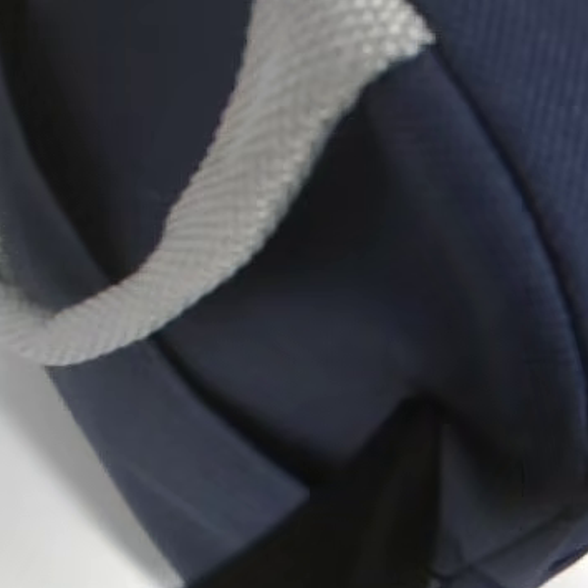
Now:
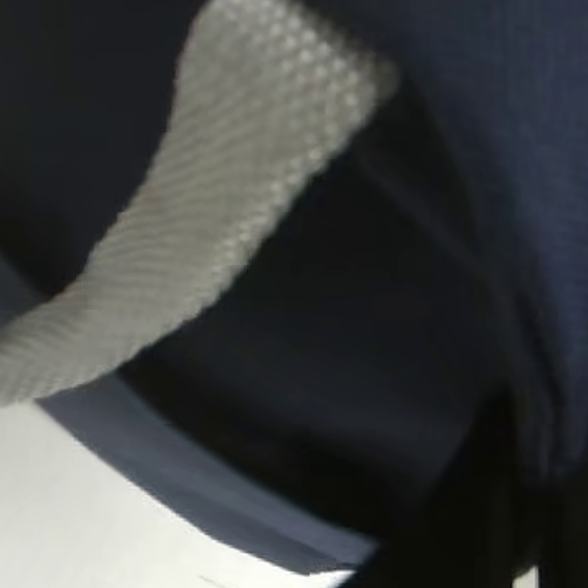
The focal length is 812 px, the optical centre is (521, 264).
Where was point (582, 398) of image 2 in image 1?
moved
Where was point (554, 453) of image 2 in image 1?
on the gripper
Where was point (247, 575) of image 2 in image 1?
out of view
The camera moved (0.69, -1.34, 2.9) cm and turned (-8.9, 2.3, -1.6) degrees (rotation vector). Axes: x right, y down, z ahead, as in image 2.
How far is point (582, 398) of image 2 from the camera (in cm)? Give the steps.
Same point in image 1: it moved, so can't triangulate
Depth ~ 9.5 cm
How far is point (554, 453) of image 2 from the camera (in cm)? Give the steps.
Same point in image 1: it moves with the camera, so can't triangulate
Depth ~ 9.6 cm
